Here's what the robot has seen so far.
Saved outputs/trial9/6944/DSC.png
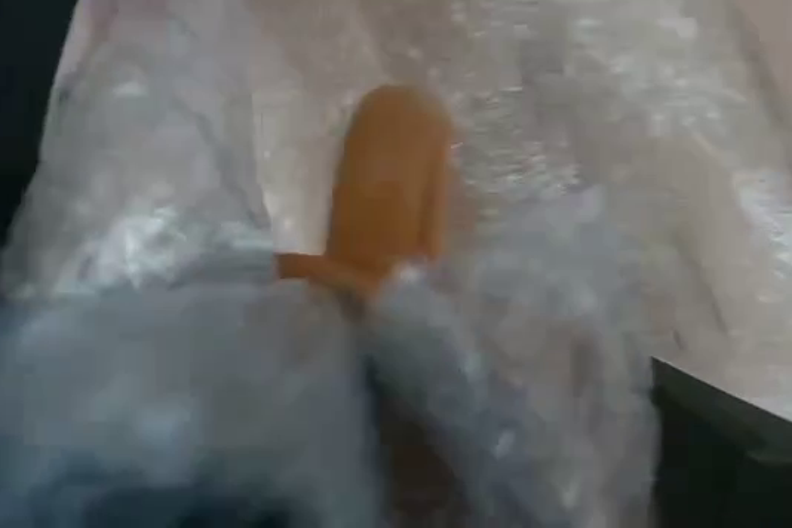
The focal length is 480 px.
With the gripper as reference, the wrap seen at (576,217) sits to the right.
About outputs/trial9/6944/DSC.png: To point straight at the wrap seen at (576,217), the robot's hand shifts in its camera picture up.
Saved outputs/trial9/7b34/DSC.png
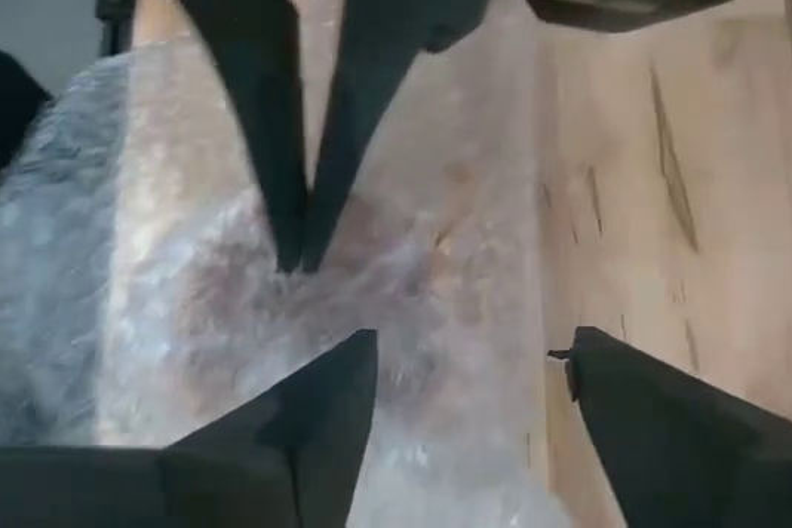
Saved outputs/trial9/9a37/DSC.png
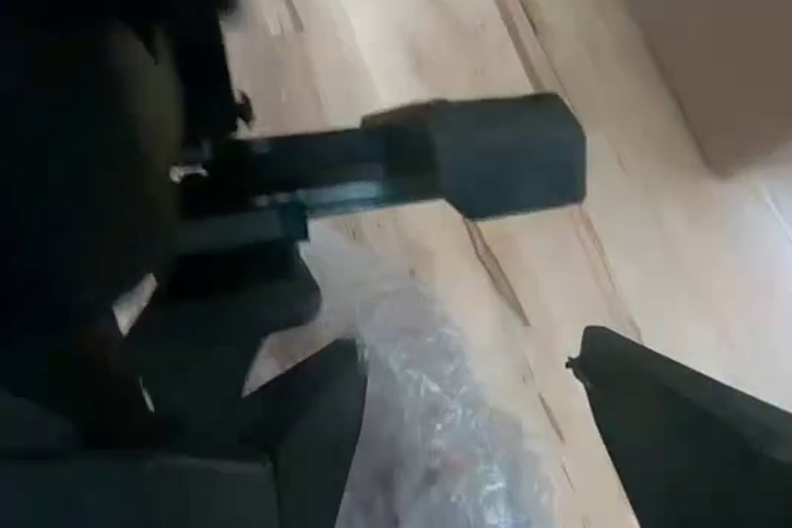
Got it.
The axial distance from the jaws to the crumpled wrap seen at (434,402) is 9.5 centimetres.
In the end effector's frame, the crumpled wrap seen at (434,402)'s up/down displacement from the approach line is 8.6 centimetres down.
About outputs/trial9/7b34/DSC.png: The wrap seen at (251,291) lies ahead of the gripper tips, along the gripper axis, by 13.6 centimetres.
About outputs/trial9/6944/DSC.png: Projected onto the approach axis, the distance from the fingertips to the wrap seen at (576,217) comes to 4.9 centimetres.
